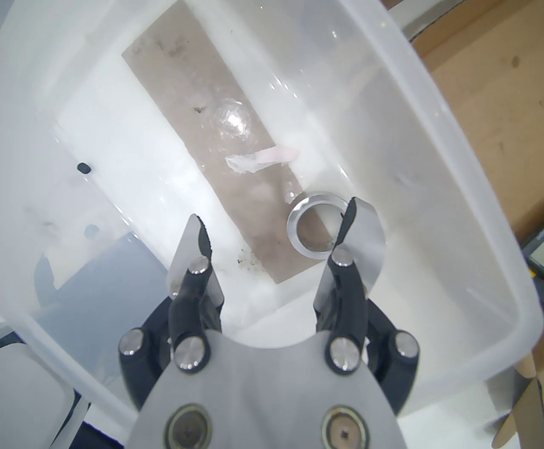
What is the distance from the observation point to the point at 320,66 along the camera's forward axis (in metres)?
0.130

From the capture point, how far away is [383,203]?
14.9cm

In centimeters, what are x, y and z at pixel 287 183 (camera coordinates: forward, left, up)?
(15.2, -1.1, 2.3)

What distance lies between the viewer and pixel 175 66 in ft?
0.444

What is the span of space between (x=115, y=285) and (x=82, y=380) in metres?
0.118

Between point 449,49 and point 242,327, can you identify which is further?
point 242,327

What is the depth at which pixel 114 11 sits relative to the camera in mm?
128

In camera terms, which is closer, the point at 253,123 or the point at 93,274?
the point at 253,123

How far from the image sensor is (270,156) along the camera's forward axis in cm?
14.8

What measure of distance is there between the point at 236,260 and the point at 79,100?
17.7 cm

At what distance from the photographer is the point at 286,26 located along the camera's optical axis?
124mm

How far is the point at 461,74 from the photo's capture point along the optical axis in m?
0.125

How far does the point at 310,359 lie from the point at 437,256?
0.502ft

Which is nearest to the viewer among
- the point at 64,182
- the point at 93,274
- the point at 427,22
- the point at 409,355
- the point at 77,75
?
the point at 409,355

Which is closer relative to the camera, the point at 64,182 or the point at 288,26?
the point at 288,26

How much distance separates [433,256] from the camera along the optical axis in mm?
156

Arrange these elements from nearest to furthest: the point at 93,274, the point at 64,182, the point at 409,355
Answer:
the point at 409,355 < the point at 64,182 < the point at 93,274

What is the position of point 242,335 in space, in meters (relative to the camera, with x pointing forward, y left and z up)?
(0.192, 0.028, -0.116)

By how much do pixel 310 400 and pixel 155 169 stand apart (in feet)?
0.553

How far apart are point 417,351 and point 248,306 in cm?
14.3

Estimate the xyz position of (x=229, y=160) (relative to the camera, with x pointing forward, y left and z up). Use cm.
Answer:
(15.0, 3.2, 4.0)

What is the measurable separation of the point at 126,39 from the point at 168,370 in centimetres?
20.0

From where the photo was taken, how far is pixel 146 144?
0.497ft
